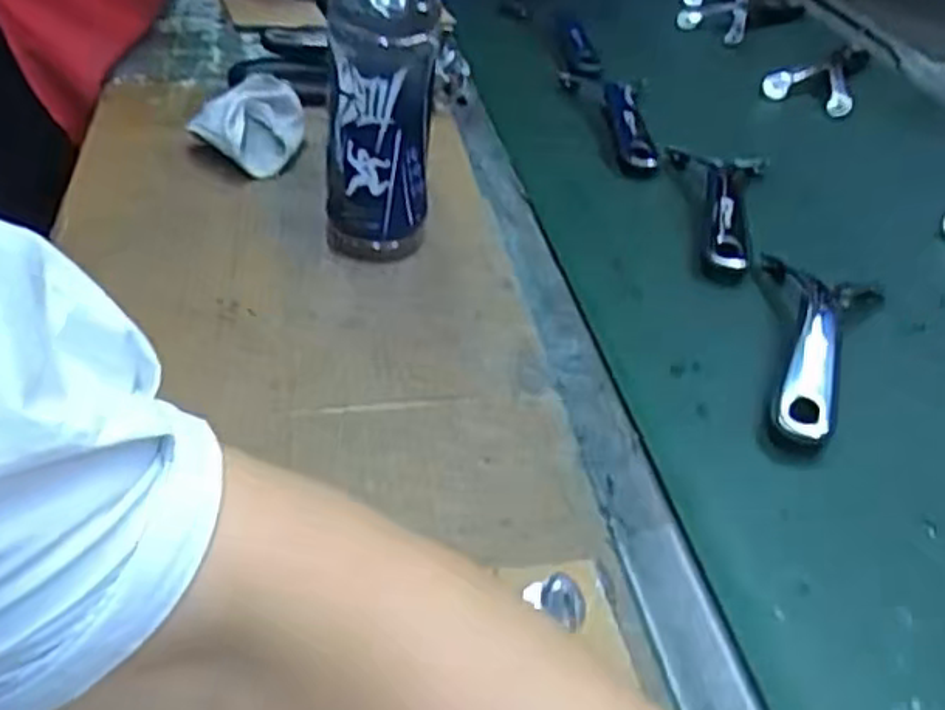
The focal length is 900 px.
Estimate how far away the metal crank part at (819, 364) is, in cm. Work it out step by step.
Opposite edges: (813, 275), (813, 450)
True size ~ 10.8 cm
Size in pixels = 450 - 275 = 175 px
Depth = focal length * true size / size in pixels = 900 * 10.8 / 175 = 55.5 cm
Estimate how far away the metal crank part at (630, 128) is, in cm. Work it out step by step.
Opposite edges: (610, 80), (644, 176)
True size ~ 9.0 cm
Size in pixels = sqrt((644 - 610)**2 + (176 - 80)**2) = 102 px
Depth = focal length * true size / size in pixels = 900 * 9.0 / 102 = 79.4 cm
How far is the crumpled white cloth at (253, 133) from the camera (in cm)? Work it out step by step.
Opposite edges: (206, 102), (287, 166)
True size ~ 8.2 cm
Size in pixels = sqrt((287 - 206)**2 + (166 - 102)**2) = 103 px
Depth = focal length * true size / size in pixels = 900 * 8.2 / 103 = 71.7 cm
